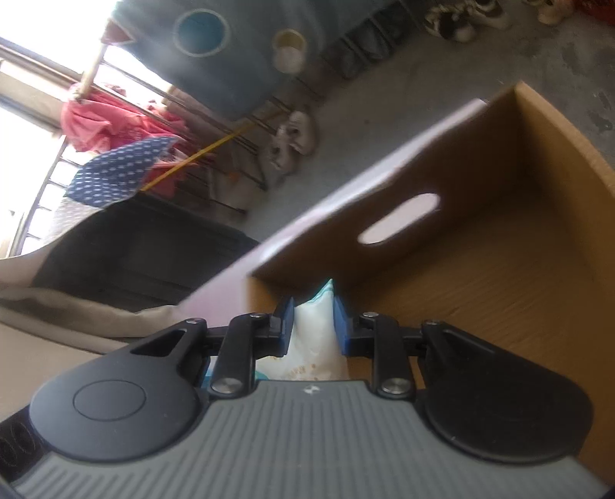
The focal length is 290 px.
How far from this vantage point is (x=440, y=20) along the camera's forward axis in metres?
0.778

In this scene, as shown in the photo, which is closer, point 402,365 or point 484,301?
point 402,365

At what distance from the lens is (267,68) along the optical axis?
998 millimetres

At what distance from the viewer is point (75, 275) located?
506mm

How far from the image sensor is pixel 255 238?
4.190 feet

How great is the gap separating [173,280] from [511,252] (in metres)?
0.806

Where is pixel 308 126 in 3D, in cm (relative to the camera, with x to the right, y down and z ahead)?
(-2.4, -50.0, 117.8)

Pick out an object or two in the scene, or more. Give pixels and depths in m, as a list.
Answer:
- open cardboard box [500,230]: 0.229 m

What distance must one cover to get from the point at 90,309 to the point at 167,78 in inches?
37.38

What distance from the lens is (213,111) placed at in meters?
1.134

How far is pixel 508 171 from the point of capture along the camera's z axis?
209mm

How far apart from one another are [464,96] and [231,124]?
105.4 cm

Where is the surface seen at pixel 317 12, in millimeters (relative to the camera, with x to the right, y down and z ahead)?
(14, -846, 804)

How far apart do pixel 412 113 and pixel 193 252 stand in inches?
34.09

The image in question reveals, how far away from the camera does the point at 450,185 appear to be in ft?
0.705

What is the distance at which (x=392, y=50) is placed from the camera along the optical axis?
1.010 m

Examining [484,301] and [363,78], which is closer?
[484,301]

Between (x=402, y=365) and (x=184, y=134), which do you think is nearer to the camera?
(x=402, y=365)
